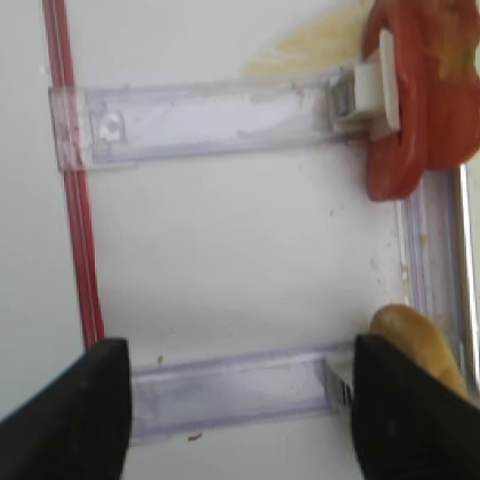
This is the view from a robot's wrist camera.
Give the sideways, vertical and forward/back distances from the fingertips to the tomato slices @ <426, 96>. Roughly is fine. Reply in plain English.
8 centimetres to the right, 4 centimetres up and 14 centimetres forward.

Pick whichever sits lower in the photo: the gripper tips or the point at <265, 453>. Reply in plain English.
The point at <265, 453> is lower in the photo.

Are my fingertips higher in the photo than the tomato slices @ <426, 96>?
No.

